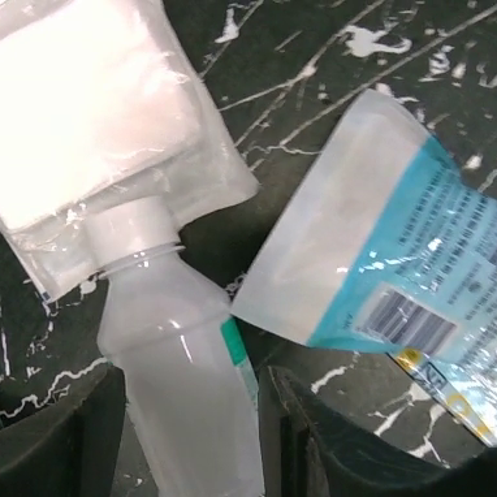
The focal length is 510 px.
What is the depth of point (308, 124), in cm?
17.9
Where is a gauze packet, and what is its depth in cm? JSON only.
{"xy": [74, 107], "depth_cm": 17.3}
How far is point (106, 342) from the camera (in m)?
0.159
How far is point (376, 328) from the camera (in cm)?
16.1
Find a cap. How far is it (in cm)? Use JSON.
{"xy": [122, 230], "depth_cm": 15.5}
